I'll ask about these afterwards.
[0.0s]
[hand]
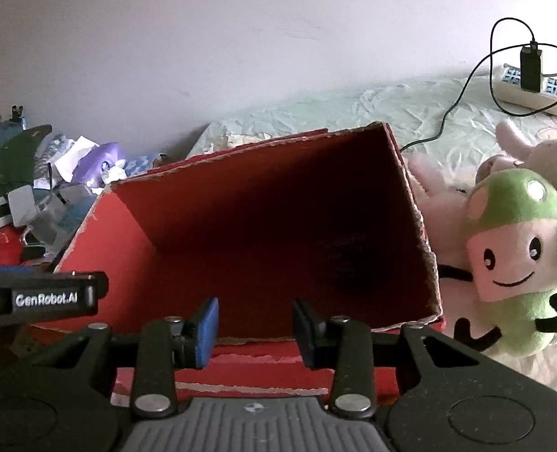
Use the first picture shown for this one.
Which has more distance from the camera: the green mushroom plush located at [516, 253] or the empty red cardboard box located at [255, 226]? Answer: The empty red cardboard box.
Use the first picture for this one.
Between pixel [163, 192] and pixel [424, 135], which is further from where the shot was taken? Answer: Pixel [424, 135].
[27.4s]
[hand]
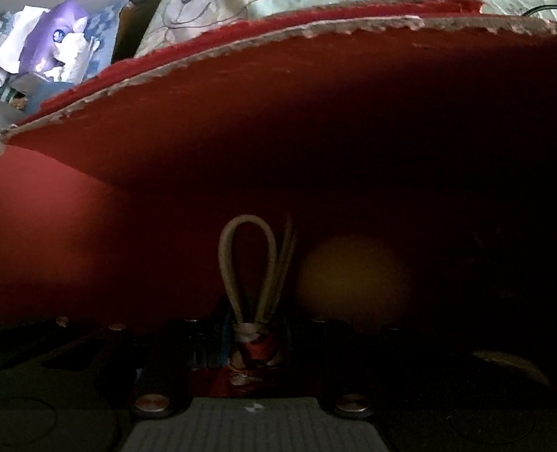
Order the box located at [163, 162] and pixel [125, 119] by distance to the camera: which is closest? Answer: Pixel [125, 119].
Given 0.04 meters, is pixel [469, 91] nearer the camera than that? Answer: No.
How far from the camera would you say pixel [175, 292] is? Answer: 0.222 meters.
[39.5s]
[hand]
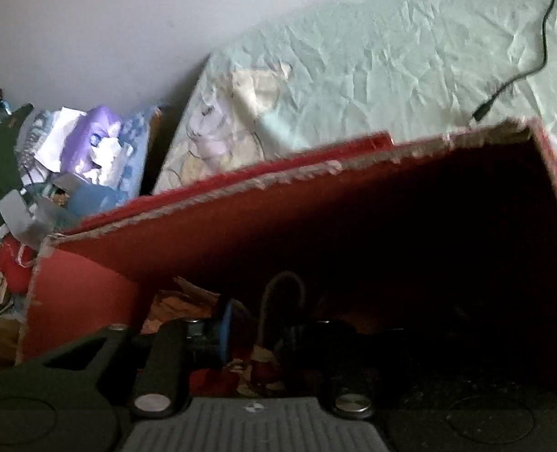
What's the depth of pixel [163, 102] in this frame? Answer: 0.635 meters.
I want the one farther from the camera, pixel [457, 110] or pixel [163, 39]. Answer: Pixel [163, 39].
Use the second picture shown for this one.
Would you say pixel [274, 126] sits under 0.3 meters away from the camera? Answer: Yes.
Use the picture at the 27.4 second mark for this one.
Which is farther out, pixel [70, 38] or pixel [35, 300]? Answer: Pixel [70, 38].
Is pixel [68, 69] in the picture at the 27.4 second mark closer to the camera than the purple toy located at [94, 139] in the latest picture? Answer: Yes.
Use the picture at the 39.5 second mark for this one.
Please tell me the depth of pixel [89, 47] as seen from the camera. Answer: 0.513 meters.
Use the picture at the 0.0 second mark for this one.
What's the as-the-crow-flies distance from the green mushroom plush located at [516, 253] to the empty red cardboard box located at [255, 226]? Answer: 0.256 meters.
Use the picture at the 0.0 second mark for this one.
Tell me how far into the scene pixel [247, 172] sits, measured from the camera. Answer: 0.315 meters.
